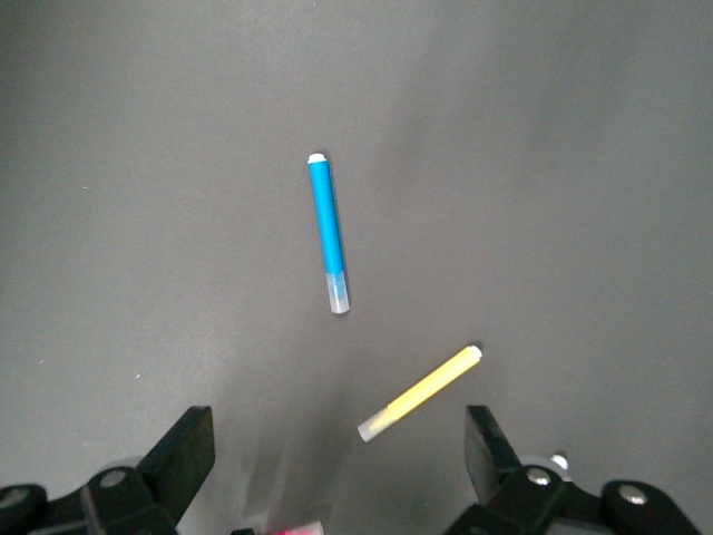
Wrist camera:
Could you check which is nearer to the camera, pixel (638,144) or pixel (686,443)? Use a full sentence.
When pixel (638,144) and pixel (686,443) are compared by distance to the camera, the closer is pixel (638,144).

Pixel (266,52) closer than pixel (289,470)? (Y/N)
Y

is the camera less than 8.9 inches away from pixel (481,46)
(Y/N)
N

